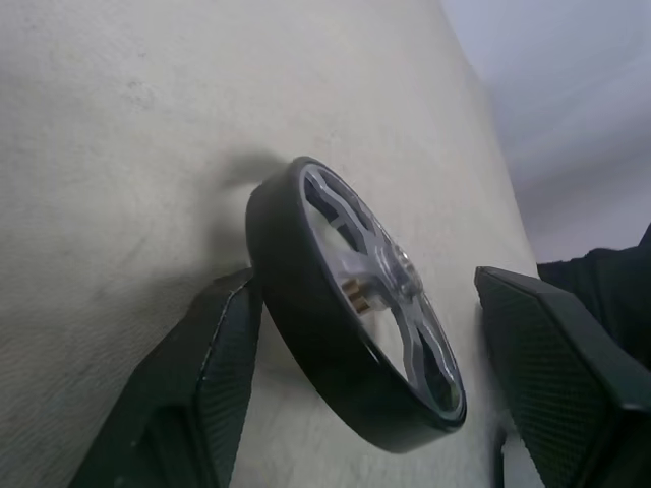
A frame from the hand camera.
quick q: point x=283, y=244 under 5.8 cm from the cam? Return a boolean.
False
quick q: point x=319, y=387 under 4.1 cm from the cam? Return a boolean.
False
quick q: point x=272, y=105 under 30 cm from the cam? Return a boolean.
True
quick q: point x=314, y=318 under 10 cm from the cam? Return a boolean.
True
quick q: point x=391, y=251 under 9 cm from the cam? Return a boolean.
False
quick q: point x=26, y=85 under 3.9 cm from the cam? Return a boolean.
False
